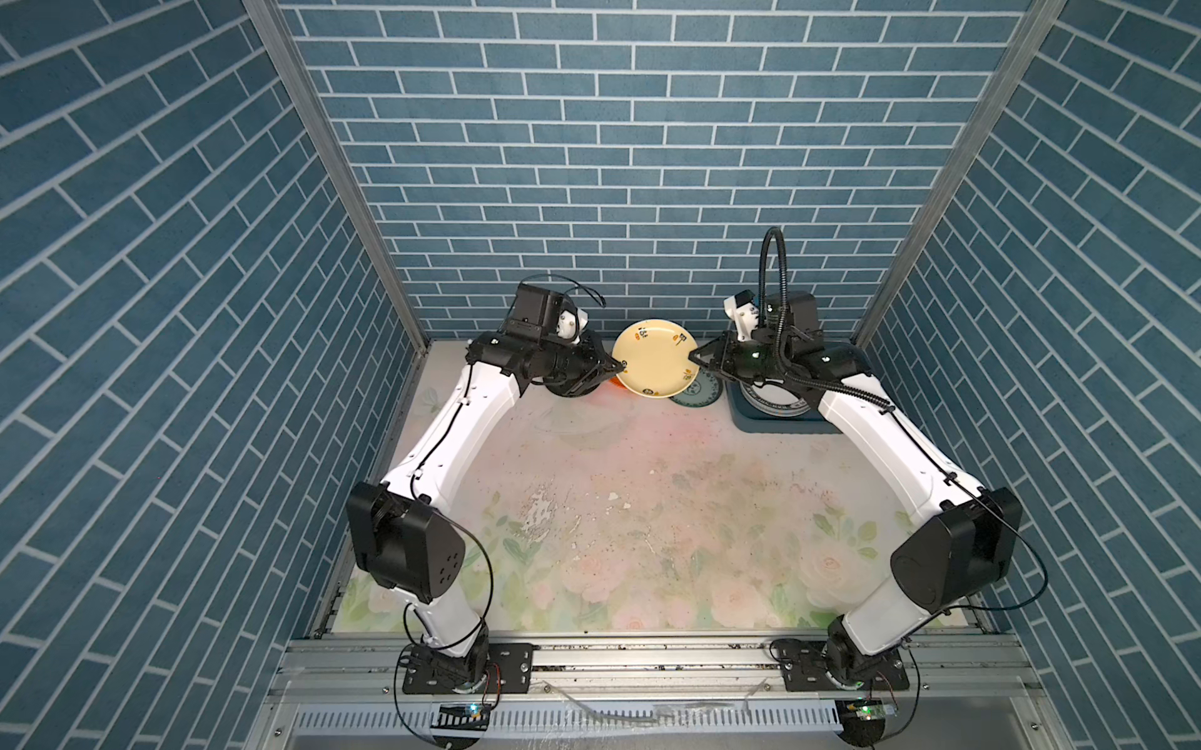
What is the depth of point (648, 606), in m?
0.820
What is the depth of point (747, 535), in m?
0.907
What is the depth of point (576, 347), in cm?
71.0
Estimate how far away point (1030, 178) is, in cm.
75.7
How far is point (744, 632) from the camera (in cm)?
81.5
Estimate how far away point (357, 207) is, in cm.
96.5
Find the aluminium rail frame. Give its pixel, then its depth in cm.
(996, 697), 72.8 cm
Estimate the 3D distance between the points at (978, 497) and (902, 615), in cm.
18.5
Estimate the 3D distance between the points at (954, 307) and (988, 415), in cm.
22.9
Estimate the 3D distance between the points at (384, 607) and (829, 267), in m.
1.182
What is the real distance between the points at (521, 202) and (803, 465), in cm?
83.4
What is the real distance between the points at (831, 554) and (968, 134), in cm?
83.3
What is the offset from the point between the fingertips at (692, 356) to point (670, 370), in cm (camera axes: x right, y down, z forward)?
-3.7, 2.4, 0.0
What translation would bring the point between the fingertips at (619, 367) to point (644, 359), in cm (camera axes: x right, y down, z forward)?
4.4, -1.6, 0.8
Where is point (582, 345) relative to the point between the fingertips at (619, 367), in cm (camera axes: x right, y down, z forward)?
-5.8, -3.2, -7.7
